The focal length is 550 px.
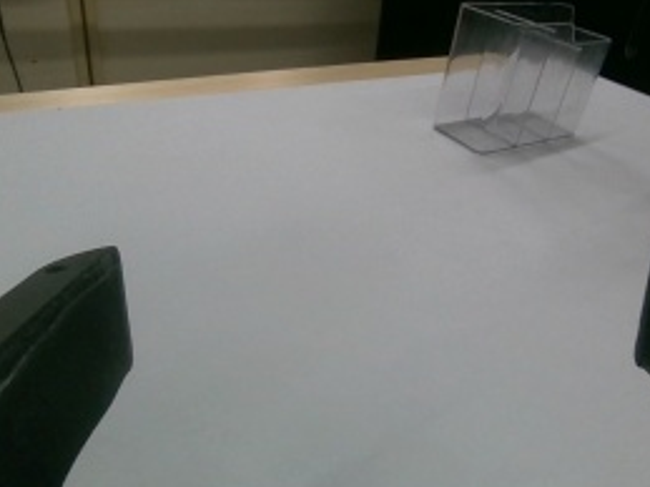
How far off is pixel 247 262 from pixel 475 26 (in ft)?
0.83

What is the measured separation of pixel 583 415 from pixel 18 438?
219 mm

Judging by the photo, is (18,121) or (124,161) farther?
(18,121)

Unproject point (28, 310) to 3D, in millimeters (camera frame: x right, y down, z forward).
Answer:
(-38, 8, 69)

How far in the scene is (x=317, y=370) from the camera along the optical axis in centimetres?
22.6

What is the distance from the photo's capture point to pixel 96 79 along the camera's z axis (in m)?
1.47

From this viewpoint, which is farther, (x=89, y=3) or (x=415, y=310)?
(x=89, y=3)

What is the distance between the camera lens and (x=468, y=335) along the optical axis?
25.4 cm

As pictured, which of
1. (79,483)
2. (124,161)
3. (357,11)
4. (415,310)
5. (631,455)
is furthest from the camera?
(357,11)

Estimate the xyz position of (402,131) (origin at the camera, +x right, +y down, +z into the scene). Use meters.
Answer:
(0.064, -0.091, 0.443)

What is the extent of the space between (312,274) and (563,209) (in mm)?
194

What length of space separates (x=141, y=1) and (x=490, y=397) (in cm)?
149.9

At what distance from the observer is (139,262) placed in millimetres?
268

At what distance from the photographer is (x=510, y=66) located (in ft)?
1.26

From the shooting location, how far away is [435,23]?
1.38m

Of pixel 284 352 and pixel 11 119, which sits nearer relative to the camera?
pixel 284 352

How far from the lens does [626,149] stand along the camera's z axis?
469 millimetres

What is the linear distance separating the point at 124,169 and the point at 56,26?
1.24 meters

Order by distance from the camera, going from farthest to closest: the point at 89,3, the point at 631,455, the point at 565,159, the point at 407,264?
the point at 89,3, the point at 565,159, the point at 407,264, the point at 631,455

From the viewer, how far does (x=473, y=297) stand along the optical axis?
27.7cm

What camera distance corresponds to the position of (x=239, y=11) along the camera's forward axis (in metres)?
1.58

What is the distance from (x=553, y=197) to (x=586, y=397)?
186 millimetres

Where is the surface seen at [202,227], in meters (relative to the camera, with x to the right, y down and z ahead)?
(-0.067, -0.009, 0.300)
